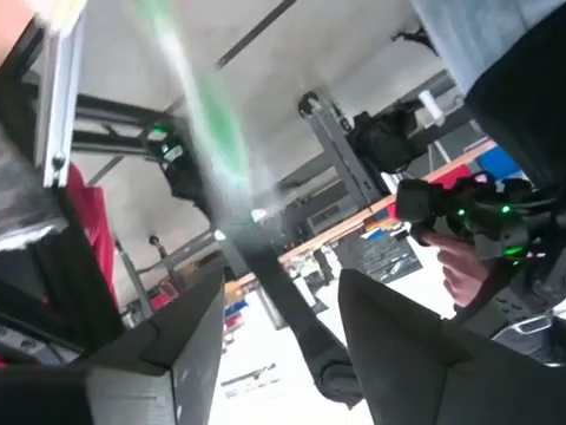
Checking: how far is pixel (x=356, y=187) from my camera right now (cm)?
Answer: From the viewpoint of this photo, pixel (x=356, y=187) is 286.4 centimeters away.
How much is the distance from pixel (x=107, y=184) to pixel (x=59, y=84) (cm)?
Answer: Straight-line distance, pixel (x=107, y=184) to pixel (x=59, y=84): 237.1 centimeters.
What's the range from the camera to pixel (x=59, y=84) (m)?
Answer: Along the camera's viewing axis, pixel (x=59, y=84) is 0.278 meters out.
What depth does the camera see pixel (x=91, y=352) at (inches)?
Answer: From the viewpoint of this photo, pixel (x=91, y=352) is 9.8 inches away.
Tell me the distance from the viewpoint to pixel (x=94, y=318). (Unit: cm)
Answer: In camera coordinates, pixel (x=94, y=318) has a depth of 26.2 centimeters.
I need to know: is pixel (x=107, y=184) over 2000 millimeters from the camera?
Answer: yes
